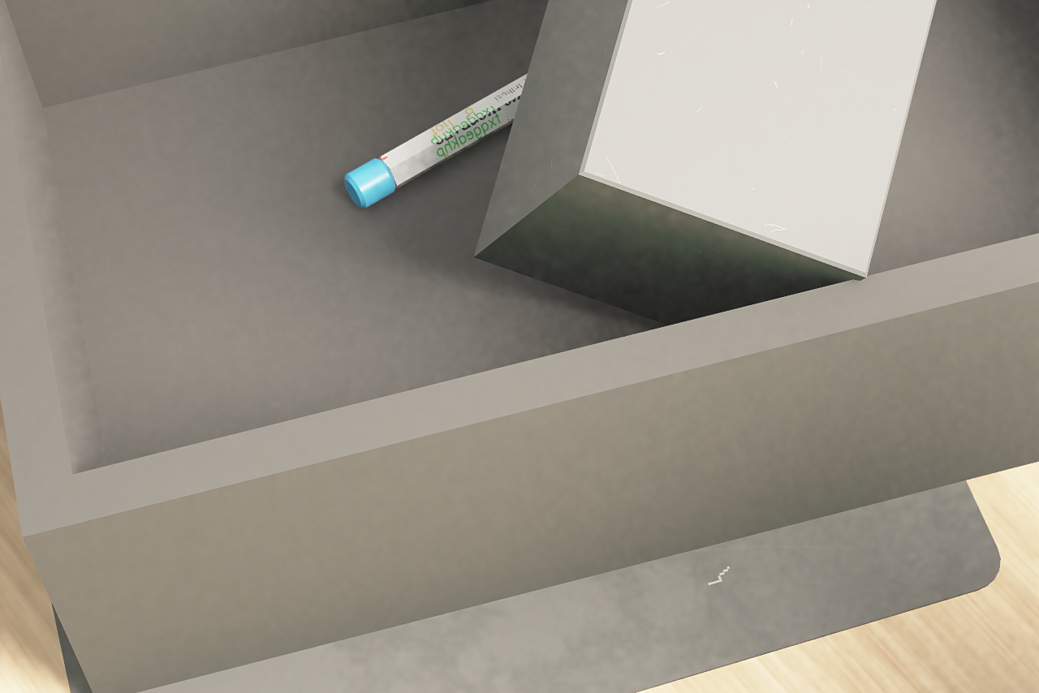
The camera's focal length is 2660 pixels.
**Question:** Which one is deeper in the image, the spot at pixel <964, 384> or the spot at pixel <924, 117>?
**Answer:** The spot at pixel <924, 117>

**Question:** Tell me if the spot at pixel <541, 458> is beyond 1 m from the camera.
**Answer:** No

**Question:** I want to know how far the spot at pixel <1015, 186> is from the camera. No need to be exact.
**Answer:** Approx. 0.69 m

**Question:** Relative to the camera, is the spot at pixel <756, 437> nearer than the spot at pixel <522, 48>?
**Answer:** Yes

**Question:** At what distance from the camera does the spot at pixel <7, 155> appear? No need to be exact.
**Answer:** Approx. 0.63 m

